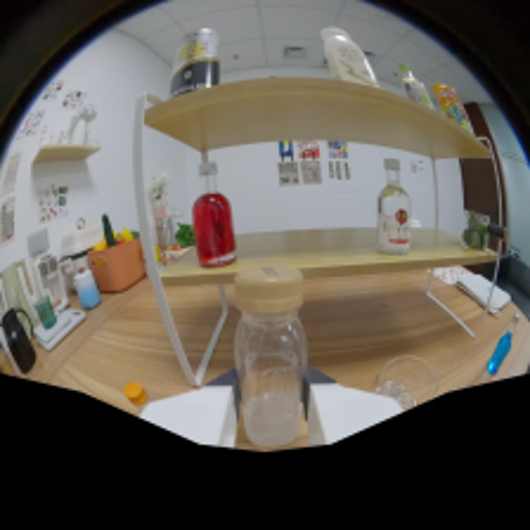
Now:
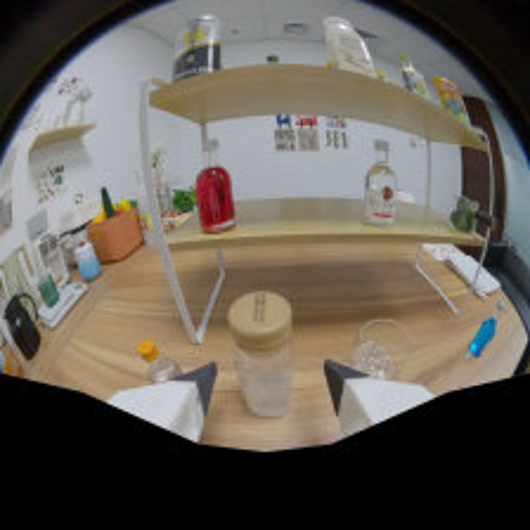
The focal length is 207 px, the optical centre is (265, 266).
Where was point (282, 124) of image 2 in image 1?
[285, 157]
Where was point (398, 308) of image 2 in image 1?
[413, 340]
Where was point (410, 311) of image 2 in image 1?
[426, 341]
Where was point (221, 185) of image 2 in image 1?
[220, 214]
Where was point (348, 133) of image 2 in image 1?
[351, 163]
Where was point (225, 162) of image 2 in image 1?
[230, 196]
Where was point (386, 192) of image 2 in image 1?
[401, 216]
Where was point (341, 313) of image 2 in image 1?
[354, 351]
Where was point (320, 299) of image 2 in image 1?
[330, 337]
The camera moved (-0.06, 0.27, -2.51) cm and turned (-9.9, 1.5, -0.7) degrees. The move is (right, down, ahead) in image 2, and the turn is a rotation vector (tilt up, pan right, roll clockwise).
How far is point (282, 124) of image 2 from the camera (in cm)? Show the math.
Same point in image 1: (285, 157)
Lens distortion: too large to triangulate
Estimated depth ≈ 159.6 cm
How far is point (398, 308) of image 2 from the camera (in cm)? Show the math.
Same point in image 1: (413, 340)
Lens distortion: too large to triangulate
Estimated depth ≈ 30.7 cm
